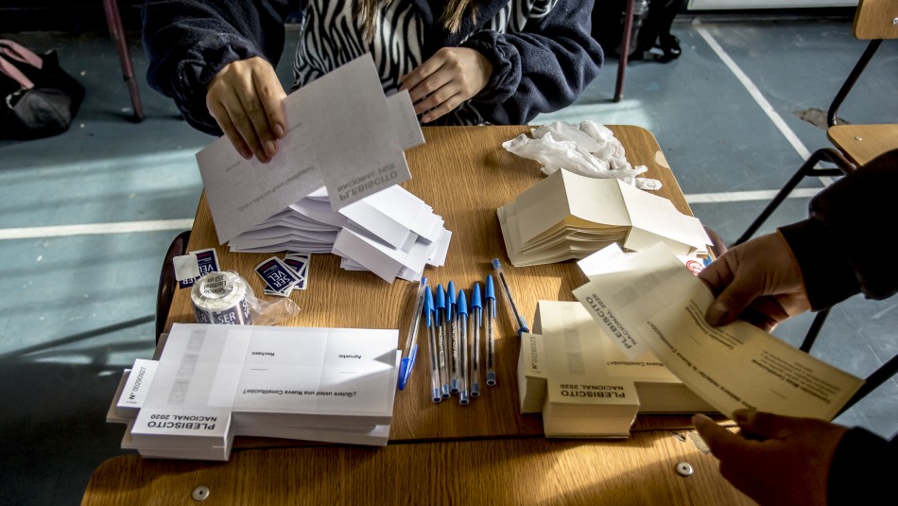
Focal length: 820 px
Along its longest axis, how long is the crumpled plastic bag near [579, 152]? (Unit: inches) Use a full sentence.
The longest measurement of the crumpled plastic bag near [579, 152] is around 8.2 in.
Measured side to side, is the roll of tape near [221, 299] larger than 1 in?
Yes.
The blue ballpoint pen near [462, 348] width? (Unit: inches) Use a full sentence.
Width-wise, the blue ballpoint pen near [462, 348] comes in at 0.3 in.
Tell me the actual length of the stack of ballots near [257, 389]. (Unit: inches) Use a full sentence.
From one end to the other, the stack of ballots near [257, 389] is roughly 10.2 in.
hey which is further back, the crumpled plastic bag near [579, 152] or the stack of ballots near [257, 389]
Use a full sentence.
Between the crumpled plastic bag near [579, 152] and the stack of ballots near [257, 389], the more distant from the lens is the crumpled plastic bag.
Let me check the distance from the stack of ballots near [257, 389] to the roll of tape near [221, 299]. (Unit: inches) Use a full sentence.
The estimated distance from the roll of tape near [221, 299] to the stack of ballots near [257, 389] is 3.9 in.
